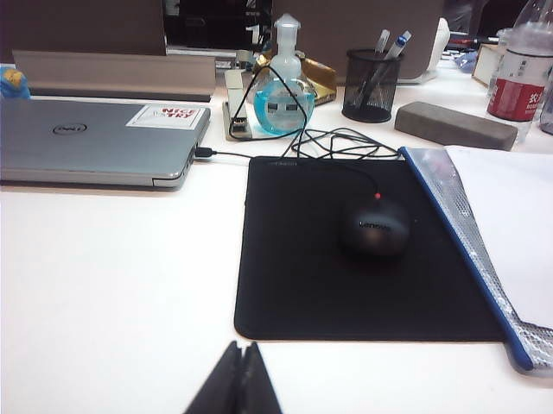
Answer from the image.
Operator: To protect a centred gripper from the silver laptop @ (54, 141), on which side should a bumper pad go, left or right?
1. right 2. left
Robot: 2
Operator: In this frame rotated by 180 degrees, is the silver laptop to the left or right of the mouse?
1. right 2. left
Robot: 1
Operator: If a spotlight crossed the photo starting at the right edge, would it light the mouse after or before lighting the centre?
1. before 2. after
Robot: 1
